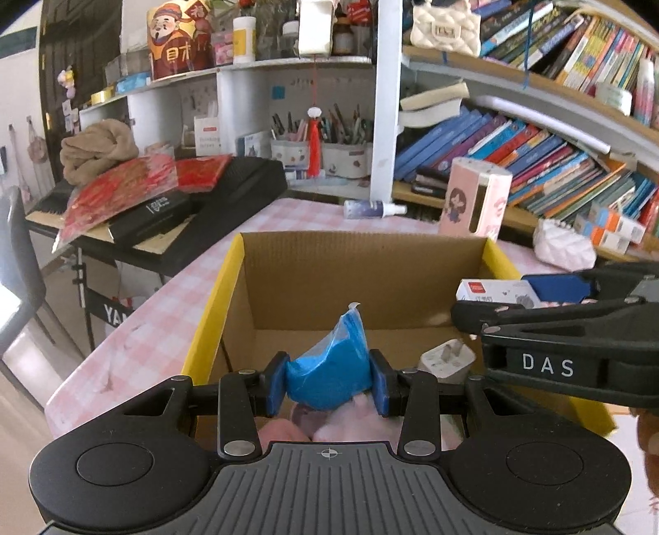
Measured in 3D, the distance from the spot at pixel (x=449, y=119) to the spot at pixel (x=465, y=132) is 1.6 inches.
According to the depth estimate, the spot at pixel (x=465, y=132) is 20.4 inches from the camera.
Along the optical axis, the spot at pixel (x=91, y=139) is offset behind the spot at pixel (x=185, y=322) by 13.9 inches.
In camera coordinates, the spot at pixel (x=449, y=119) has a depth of 20.3 inches.
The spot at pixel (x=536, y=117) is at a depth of 16.6 inches.
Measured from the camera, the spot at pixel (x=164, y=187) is 21.4 inches away.
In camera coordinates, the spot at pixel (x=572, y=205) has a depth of 19.3 inches.
